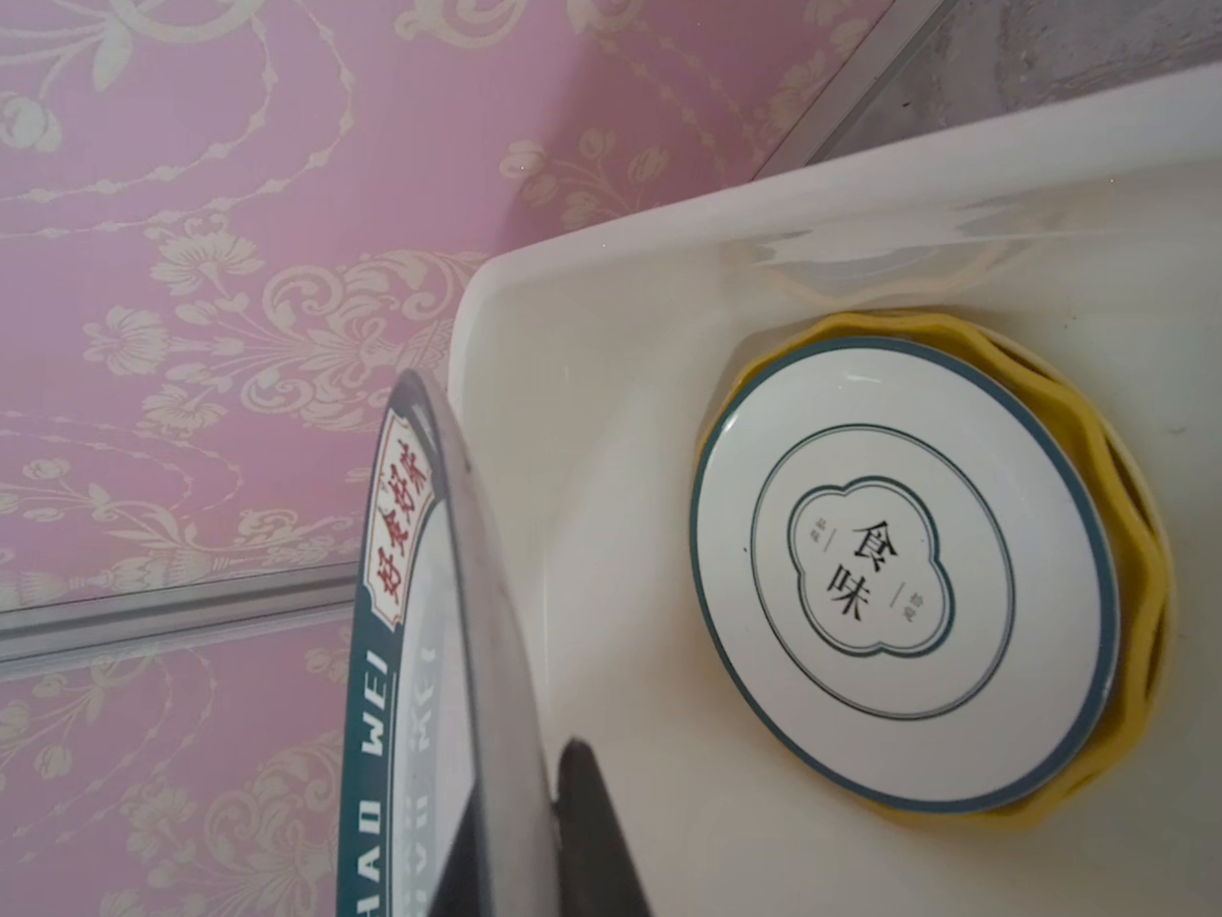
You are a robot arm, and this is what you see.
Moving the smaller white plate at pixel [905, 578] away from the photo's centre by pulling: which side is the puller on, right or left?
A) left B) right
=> B)
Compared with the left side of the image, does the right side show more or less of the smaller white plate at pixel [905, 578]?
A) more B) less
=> A)
